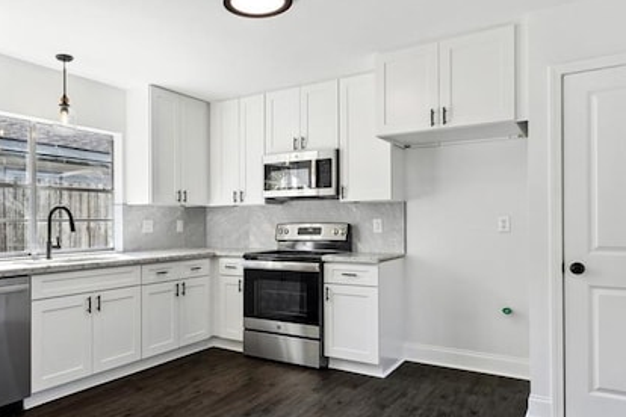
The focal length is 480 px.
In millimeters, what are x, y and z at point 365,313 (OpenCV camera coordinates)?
(384, 813, 3794)

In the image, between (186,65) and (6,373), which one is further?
(186,65)

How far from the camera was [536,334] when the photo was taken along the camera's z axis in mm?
3085

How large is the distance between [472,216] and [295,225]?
157 cm

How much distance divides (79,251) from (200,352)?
1.43 m

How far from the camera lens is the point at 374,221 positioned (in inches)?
173

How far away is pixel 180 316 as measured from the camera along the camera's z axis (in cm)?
409

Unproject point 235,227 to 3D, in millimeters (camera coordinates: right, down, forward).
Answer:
(-858, 205, 5120)

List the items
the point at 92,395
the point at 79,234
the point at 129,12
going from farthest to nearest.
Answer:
1. the point at 79,234
2. the point at 92,395
3. the point at 129,12

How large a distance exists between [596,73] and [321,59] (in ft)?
5.77

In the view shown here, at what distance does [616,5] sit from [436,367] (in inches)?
110

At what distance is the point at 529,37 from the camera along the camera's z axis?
3093 millimetres

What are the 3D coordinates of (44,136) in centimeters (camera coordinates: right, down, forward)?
(-223, -60, 371)

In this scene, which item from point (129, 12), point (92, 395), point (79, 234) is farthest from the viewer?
point (79, 234)

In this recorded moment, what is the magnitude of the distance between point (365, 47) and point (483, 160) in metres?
1.32

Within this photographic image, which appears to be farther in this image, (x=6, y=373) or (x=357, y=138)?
(x=357, y=138)

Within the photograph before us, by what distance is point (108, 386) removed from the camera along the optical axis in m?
3.39

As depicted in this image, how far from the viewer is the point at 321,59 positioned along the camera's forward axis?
3725 millimetres

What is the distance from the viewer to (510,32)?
3.20 m

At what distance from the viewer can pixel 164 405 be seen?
3060mm

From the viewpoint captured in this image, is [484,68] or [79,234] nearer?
[484,68]

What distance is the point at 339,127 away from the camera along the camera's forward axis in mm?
4223

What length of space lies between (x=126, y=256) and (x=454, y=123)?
8.90 feet
